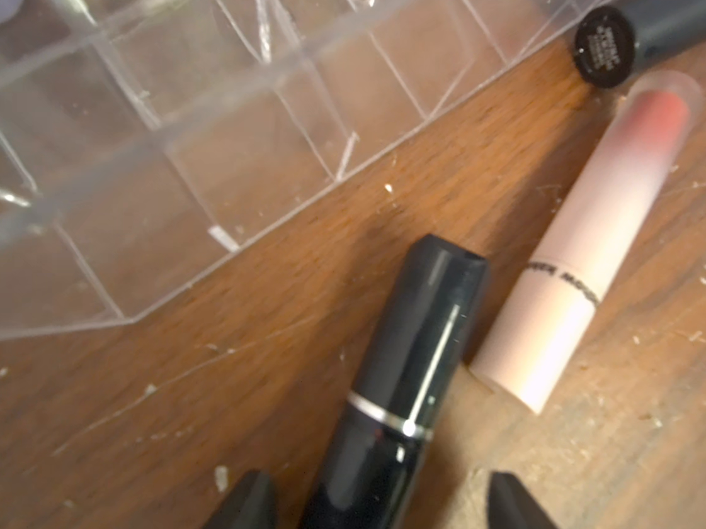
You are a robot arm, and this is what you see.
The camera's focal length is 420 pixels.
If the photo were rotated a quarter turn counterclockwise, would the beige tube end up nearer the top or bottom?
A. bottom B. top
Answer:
B.
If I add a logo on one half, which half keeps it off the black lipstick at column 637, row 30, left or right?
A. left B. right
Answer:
A.
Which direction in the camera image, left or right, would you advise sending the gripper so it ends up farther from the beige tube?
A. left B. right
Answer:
A.
